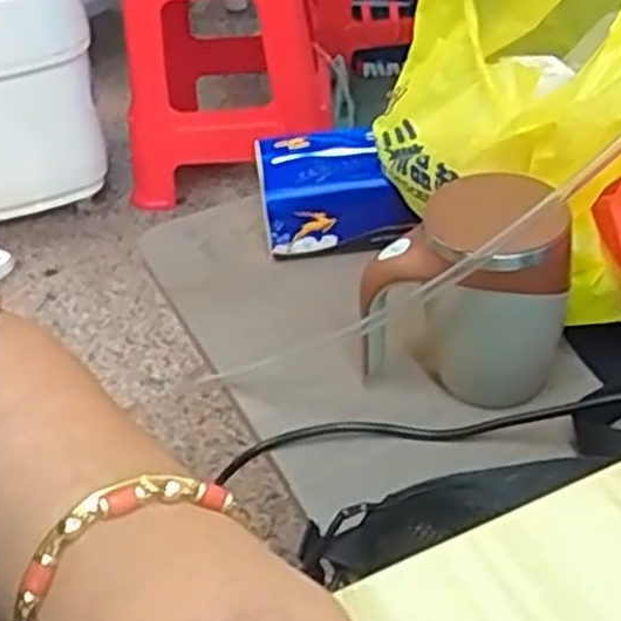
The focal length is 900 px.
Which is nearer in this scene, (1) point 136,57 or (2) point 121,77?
(1) point 136,57

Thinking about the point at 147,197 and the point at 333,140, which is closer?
the point at 333,140

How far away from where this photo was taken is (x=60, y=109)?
1591mm

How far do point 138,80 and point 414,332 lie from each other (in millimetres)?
1236

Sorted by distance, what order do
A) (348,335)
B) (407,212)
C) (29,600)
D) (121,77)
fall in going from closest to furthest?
(29,600), (348,335), (407,212), (121,77)

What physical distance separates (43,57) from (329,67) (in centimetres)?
57.0

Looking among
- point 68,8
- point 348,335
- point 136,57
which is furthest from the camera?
point 136,57

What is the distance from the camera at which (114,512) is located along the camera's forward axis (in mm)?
211

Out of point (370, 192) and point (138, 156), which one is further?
point (138, 156)

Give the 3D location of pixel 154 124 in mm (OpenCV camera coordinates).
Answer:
(-297, -354, 1716)

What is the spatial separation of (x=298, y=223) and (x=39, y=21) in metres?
0.990

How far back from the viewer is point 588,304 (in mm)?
580

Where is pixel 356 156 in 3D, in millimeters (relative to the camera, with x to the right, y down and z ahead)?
(37, -122, 707)

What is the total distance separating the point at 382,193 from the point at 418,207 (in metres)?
0.047

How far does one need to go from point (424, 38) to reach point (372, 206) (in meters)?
0.154

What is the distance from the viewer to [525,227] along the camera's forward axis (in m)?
0.489

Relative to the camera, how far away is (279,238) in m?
0.722

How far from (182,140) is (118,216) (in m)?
0.211

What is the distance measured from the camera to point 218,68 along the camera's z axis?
2028 millimetres

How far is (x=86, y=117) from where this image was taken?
1.615m

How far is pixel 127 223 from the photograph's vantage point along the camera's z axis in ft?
5.809

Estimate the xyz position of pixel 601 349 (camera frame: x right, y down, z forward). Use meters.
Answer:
(0.201, 0.027, 0.610)

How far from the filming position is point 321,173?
2.317ft
